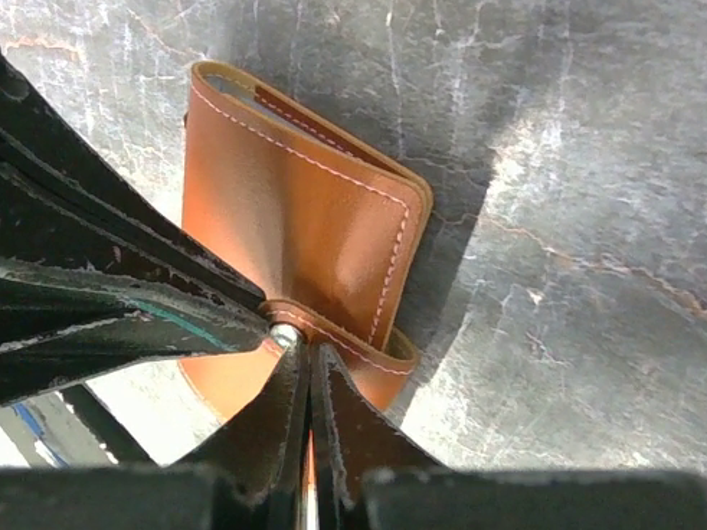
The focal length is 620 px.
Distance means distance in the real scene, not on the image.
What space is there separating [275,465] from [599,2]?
3.57 inches

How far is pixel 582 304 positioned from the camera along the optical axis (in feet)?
0.415

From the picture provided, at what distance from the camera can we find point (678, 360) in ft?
0.387

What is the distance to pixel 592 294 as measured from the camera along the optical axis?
0.409 feet

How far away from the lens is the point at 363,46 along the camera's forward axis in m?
0.139

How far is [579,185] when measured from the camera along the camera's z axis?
0.391 ft

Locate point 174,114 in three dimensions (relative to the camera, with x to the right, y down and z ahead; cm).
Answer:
(-5.5, -4.6, 19.0)

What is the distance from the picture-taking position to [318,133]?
0.140 metres

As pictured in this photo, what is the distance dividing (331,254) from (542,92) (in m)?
0.052

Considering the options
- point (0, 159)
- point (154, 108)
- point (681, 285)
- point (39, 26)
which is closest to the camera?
point (0, 159)

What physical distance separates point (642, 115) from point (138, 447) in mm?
274

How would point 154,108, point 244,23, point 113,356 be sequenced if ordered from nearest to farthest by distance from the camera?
1. point 113,356
2. point 244,23
3. point 154,108

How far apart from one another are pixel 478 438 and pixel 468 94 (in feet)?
0.271

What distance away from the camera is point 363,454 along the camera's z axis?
8.2 centimetres

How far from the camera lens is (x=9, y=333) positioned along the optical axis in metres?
0.111

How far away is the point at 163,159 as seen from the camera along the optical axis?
0.202 meters

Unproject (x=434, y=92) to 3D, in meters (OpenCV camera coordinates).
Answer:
(0.017, -0.036, 0.132)

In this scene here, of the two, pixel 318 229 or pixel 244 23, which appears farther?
pixel 244 23

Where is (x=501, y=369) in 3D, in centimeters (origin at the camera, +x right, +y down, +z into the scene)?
(3.4, 2.4, 14.4)

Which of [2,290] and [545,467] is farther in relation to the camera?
[545,467]

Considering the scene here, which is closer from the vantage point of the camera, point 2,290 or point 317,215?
point 2,290

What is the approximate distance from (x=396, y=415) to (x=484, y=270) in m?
0.055

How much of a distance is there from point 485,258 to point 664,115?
4.5 centimetres
